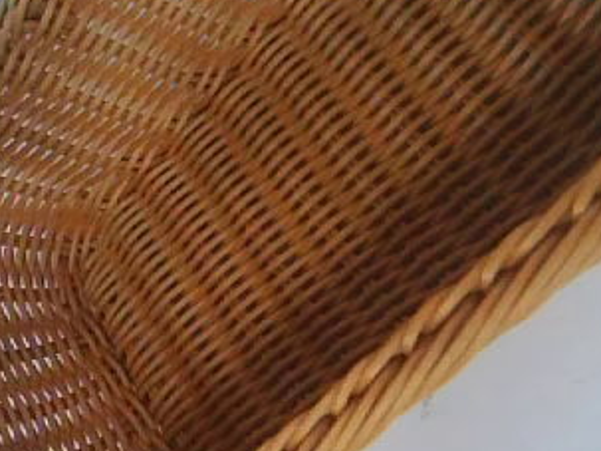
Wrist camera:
The direct distance between the surface at column 318, row 318 and the surface at column 92, row 239 works out to 11 centimetres.
The range from the camera to the surface at column 352, row 257 is 32 centimetres.
The depth of the surface at column 106, row 237 is 38 centimetres.
